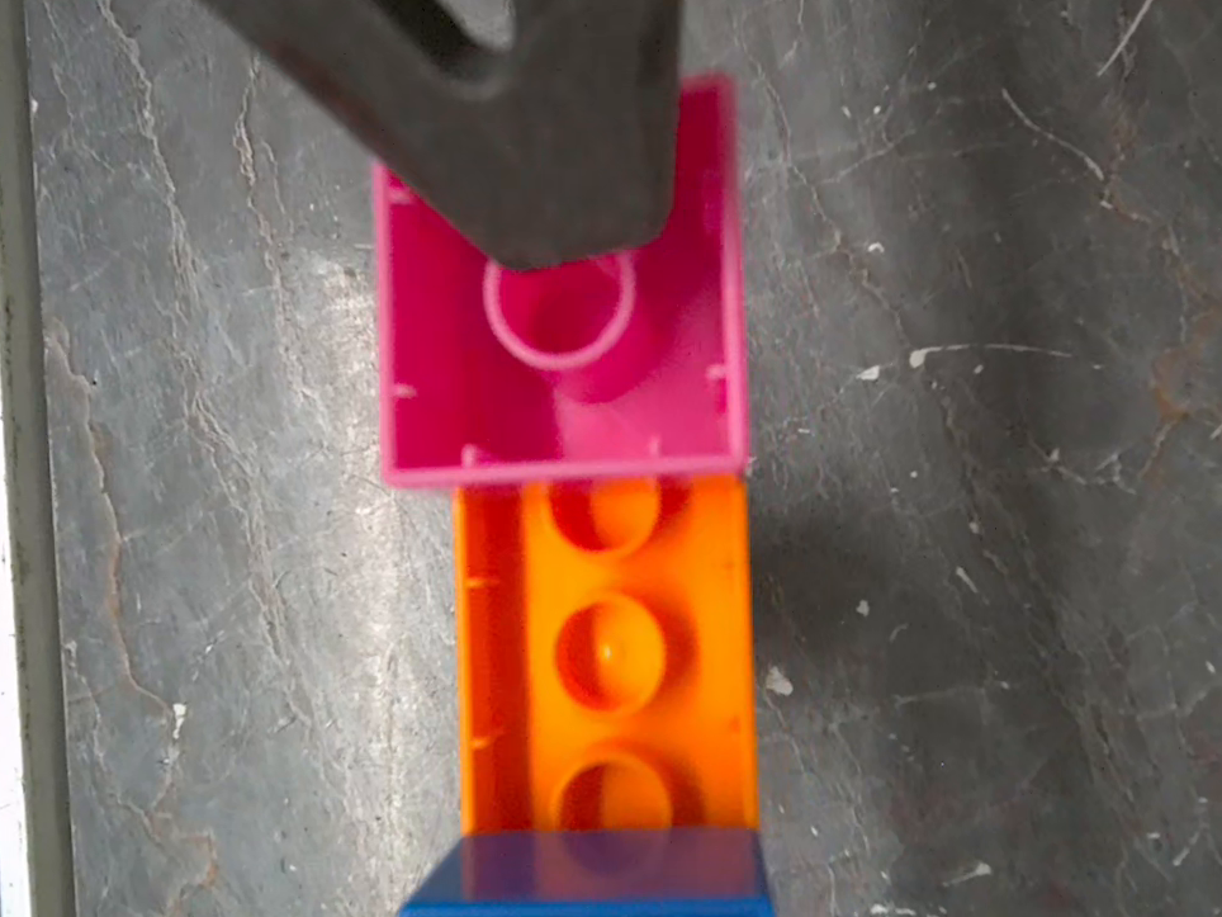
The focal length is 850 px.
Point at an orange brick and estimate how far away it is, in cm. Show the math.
Pixel: (606, 615)
Edge pixels: (460, 658), (750, 650)
Span in the image = √((750 − 460)² + (658 − 650)²) = 290 px
True span ≈ 3.0 cm
Depth = focal length × true span ÷ span in the image = 850 × 3.0 ÷ 290 = 8.8 cm
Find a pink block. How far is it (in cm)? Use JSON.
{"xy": [564, 373], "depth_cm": 7.8}
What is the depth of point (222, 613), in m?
0.23
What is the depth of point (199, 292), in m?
0.24
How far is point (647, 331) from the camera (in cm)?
8.1
